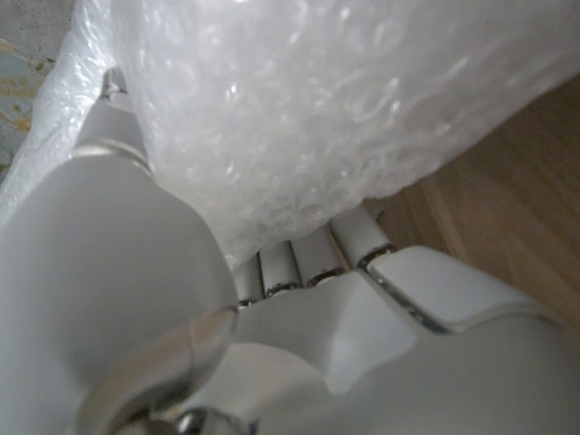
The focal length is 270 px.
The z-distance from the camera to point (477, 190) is 17.7 cm.
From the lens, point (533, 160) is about 15.7 cm away.
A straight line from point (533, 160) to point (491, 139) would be 2.7 cm long.
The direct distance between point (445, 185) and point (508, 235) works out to 5.0 cm.
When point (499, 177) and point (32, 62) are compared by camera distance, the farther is point (32, 62).
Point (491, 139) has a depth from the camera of 17.9 cm.
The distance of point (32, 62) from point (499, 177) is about 89.6 cm.
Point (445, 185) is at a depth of 19.8 cm.
